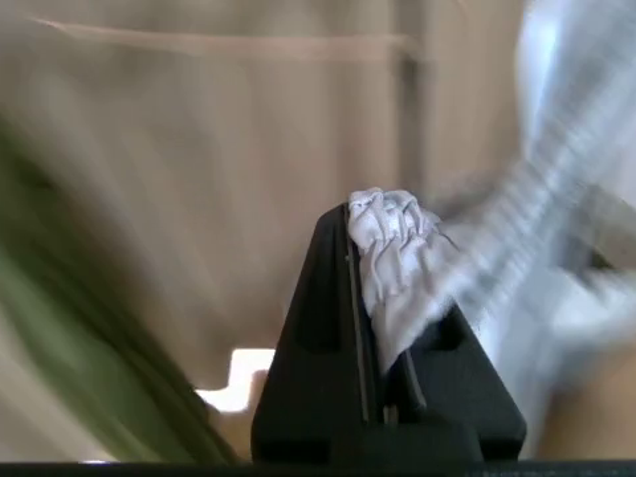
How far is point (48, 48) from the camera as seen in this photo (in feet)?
1.69

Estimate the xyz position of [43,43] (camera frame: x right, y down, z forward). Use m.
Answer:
(-0.322, -0.229, 0.508)

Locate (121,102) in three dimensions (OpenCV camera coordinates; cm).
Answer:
(-26.7, -18.5, 59.1)

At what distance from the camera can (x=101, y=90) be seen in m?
0.57

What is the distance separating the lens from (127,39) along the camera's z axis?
549 millimetres

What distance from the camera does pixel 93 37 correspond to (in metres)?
0.53

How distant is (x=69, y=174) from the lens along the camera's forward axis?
60.2cm

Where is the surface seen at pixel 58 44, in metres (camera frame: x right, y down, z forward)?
(-0.309, -0.232, 0.518)

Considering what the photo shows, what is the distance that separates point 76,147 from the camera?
23.17 inches

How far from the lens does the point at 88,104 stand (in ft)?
1.87

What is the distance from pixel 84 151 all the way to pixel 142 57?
152 millimetres

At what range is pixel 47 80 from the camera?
20.86 inches

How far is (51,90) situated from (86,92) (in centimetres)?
4.0

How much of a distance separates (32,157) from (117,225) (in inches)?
6.03

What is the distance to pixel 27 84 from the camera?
520 mm
